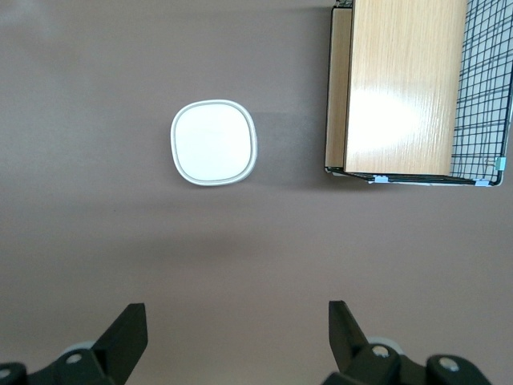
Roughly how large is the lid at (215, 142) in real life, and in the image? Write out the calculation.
Physical size ~ 13.1 cm
Endpoints: (172, 148), (256, 137)
Size in the image = sqrt((256 - 172)**2 + (148 - 137)**2) = 85 px
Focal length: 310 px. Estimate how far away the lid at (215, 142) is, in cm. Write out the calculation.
Distance = focal length * physical size / size in the image = 310 * 13.1 / 85 = 47.8 cm
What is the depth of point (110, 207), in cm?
62.6
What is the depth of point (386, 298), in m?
0.642
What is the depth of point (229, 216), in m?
0.626
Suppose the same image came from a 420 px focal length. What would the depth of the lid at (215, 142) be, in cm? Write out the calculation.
Distance = focal length * physical size / size in the image = 420 * 13.1 / 85 = 64.7 cm
